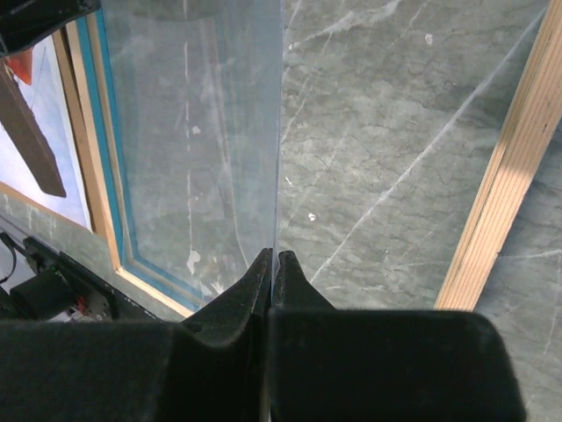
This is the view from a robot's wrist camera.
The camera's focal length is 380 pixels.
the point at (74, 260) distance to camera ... 530 mm
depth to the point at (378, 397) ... 29 mm
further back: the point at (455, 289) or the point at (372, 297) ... The point at (372, 297)
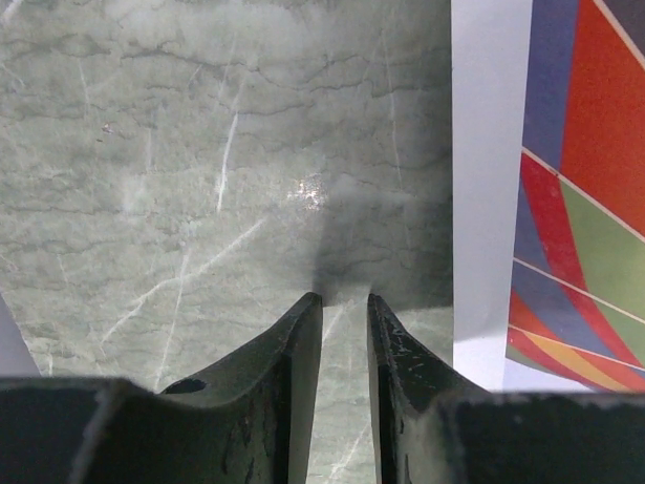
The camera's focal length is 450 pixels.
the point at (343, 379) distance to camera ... 173 mm
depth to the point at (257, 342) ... 100 mm
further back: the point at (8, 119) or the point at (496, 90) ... The point at (8, 119)
